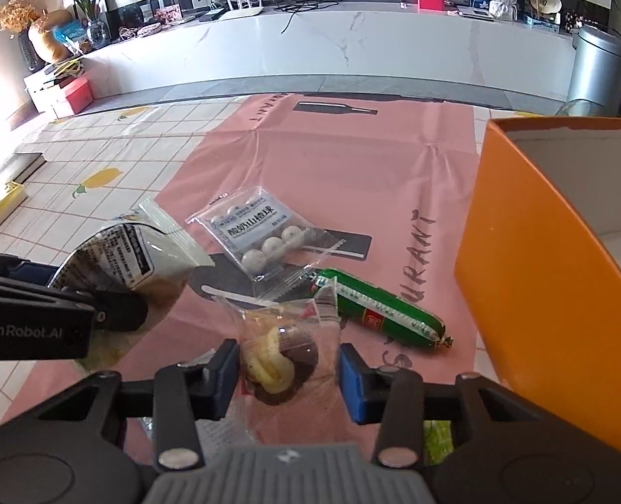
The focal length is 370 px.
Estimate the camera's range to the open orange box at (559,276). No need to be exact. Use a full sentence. From the viewpoint of this photo, the open orange box at (559,276) is 13 centimeters away.
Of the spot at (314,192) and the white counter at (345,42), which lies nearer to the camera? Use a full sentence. The spot at (314,192) and the white counter at (345,42) differ in depth, and the closer of them is the spot at (314,192).
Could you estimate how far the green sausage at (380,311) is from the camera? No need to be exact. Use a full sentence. Measured from the camera, the green sausage at (380,311) is 21 centimeters away.
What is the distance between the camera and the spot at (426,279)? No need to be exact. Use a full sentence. The estimated depth of the spot at (426,279) from the camera is 24 centimeters.
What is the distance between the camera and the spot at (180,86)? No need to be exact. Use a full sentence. The distance between the camera and the spot at (180,86) comes out to 166 centimeters.
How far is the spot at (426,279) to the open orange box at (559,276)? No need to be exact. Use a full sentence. Measured point to point, the spot at (426,279) and the open orange box at (559,276) are 12 centimeters apart.
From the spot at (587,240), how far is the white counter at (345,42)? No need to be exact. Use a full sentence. The distance of the spot at (587,240) from the white counter at (345,42) is about 157 centimeters.
